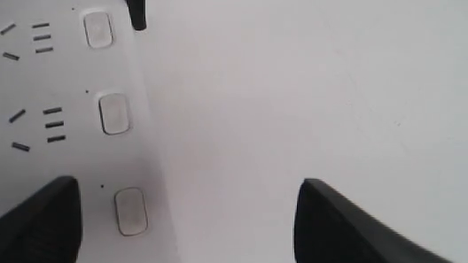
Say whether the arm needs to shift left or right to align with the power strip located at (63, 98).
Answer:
left
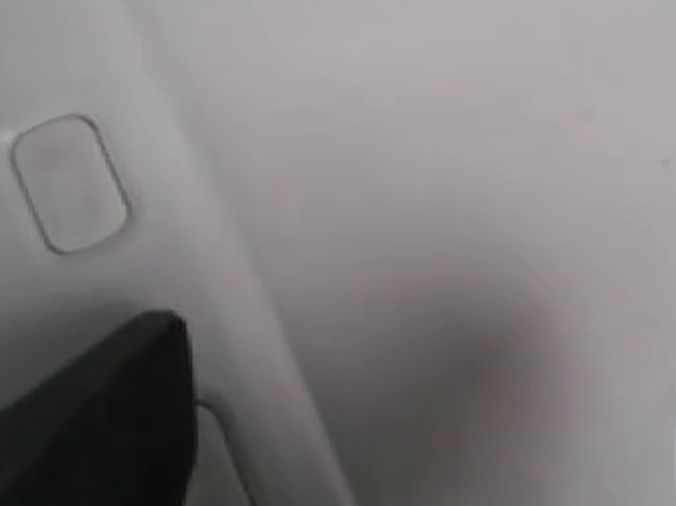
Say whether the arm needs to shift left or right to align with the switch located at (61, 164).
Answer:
left
